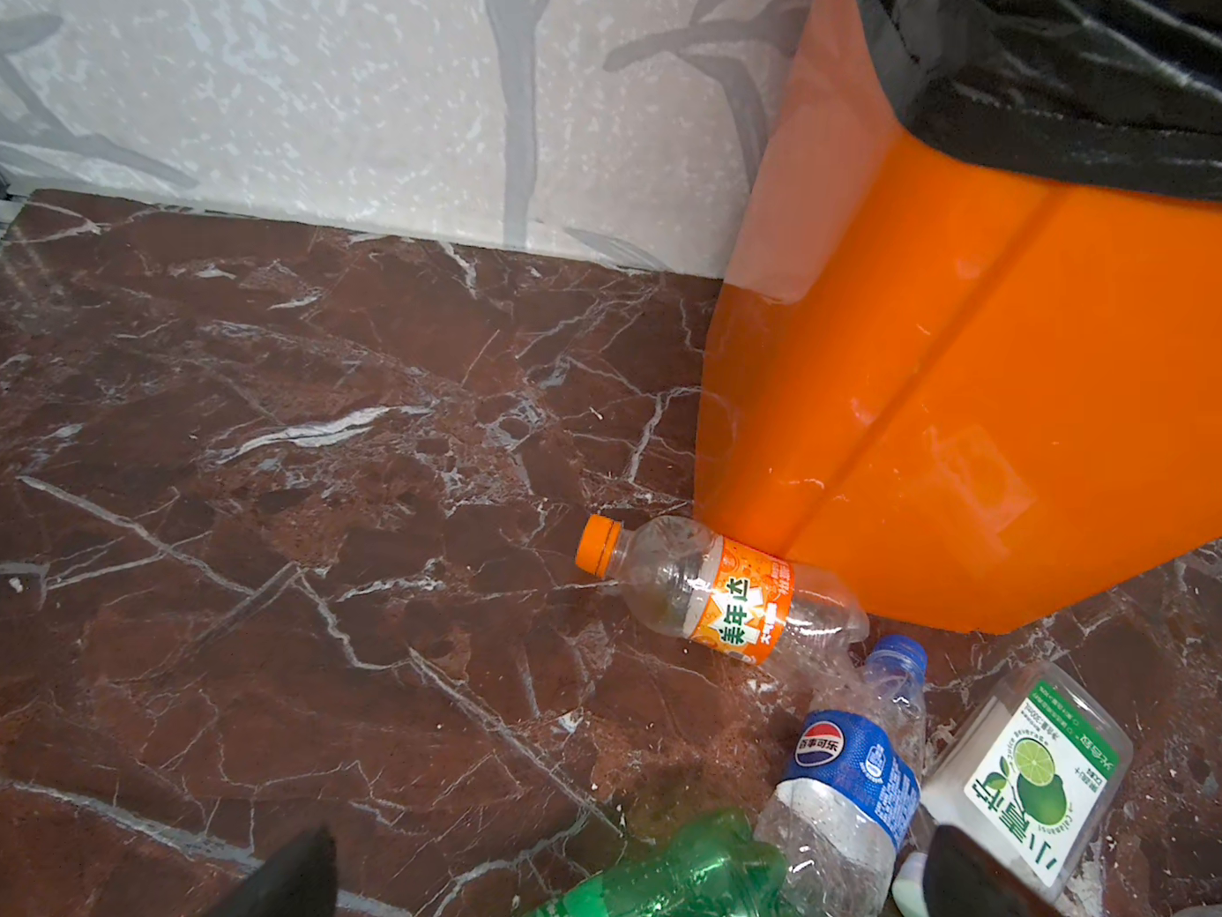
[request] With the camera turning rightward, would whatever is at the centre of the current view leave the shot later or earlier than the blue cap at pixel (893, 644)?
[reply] Earlier.
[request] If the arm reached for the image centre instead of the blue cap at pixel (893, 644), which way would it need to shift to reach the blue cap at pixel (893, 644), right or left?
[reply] Right.
